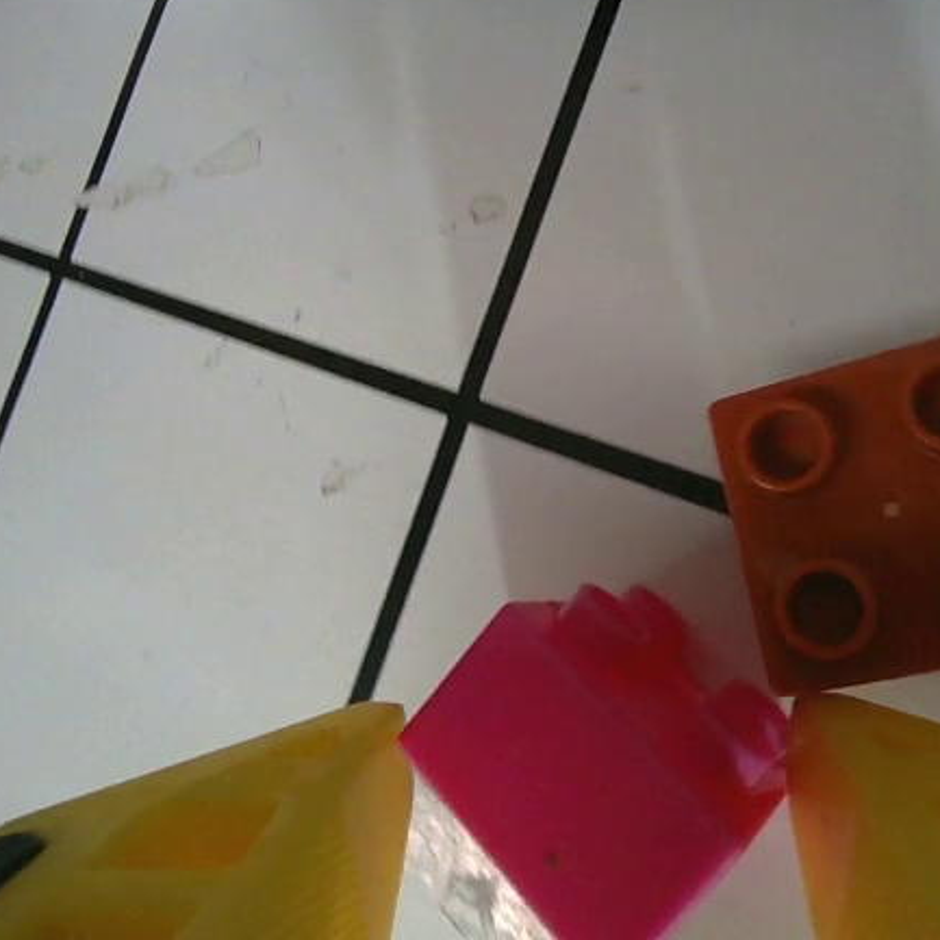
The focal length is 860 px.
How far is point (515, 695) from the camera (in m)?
0.091
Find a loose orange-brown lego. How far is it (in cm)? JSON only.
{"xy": [904, 504], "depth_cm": 8.0}
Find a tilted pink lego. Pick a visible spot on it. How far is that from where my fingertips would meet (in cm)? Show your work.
Where the fingertips would meet: at (595, 744), depth ≈ 9.3 cm
Tilted pink lego: at (556, 819), depth ≈ 8.6 cm
Forward = object depth - fingertip depth = 8.6 - 9.3 = -0.7 cm
Right of the fingertips ≈ -0.4 cm
Down from the fingertips ≈ 0.5 cm
Straight-line distance = √(forward² + right² + down²) = √((-0.7)² + (-0.4)² + 0.5²) = 0.9 cm
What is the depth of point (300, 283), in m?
0.144
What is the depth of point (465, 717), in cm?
9.3
